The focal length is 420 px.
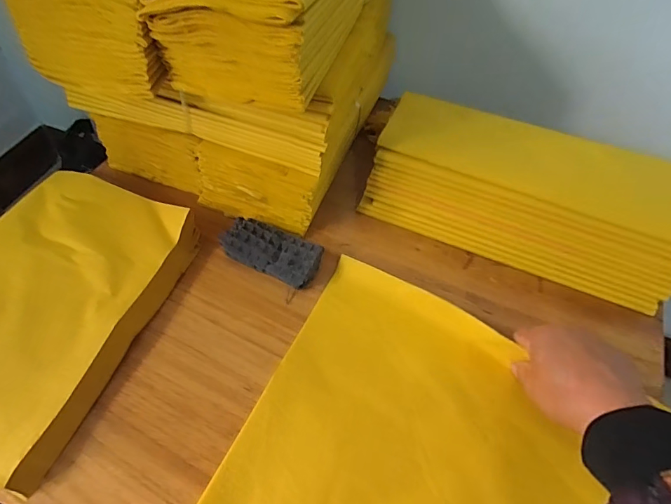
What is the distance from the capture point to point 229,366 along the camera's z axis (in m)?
0.388

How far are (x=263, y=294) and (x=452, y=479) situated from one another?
0.767ft

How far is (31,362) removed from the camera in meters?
0.339

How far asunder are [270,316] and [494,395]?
0.217 m

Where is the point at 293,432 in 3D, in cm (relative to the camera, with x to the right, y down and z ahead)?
(-3.8, 15.6, 35.8)

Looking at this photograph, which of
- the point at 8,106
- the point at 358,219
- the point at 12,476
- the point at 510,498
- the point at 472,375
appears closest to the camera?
the point at 12,476

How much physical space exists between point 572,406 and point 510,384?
0.232 feet

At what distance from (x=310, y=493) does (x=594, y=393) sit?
0.222 meters

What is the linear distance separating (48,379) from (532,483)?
414 mm

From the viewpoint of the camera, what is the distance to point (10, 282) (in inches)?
14.86

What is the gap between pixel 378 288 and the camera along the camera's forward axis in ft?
1.427

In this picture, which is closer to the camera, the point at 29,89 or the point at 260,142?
the point at 260,142

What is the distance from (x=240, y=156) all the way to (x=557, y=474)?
403 mm

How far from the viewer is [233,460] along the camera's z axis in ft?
1.110

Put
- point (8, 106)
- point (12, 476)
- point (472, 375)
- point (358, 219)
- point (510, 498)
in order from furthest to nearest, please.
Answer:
point (8, 106) → point (358, 219) → point (472, 375) → point (510, 498) → point (12, 476)

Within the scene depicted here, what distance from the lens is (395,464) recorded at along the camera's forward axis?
0.356m

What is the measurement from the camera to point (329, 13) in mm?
345

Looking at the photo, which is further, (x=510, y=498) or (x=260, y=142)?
(x=260, y=142)

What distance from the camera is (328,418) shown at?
0.368 meters

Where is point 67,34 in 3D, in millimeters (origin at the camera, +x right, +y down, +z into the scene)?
(-244, -198, 347)

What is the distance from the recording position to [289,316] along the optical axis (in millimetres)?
430

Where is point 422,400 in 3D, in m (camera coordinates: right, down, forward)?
(0.074, 0.131, 0.384)

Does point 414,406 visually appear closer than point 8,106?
Yes
